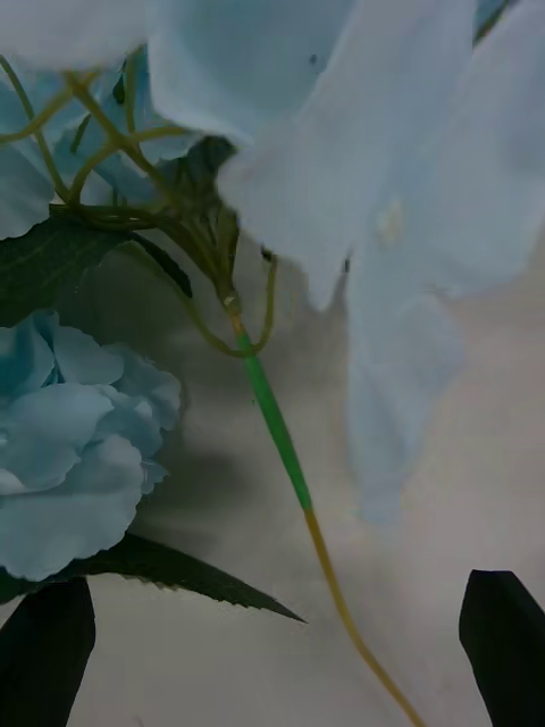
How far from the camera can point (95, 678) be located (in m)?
0.177

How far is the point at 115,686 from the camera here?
17.6cm

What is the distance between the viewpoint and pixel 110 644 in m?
0.175

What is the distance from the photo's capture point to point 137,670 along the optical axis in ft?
0.569

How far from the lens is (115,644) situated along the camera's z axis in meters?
0.174

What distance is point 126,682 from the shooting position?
175 mm
